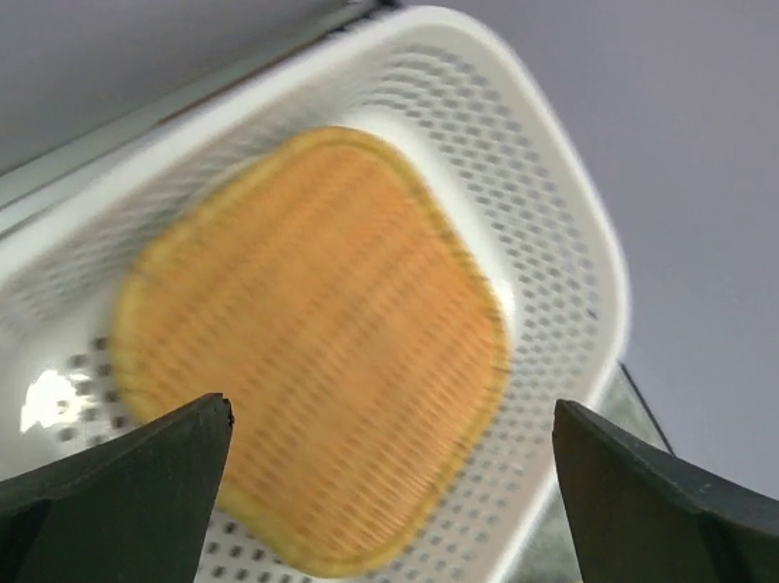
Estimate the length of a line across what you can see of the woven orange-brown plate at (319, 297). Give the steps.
True size ≈ 19.7 cm
Opposite edges: (194, 208), (452, 478)
Apparent size = √((452 − 194)² + (478 − 208)²) = 373 px
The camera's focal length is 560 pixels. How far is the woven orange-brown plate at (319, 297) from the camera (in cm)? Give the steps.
Depth = focal length × true size ÷ apparent size = 560 × 19.7 ÷ 373 = 29.6 cm
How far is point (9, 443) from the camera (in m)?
0.224
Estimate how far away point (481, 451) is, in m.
0.345
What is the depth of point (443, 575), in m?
0.283
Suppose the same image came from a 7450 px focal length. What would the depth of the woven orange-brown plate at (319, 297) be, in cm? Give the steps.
Depth = focal length × true size ÷ apparent size = 7450 × 19.7 ÷ 373 = 393.5 cm
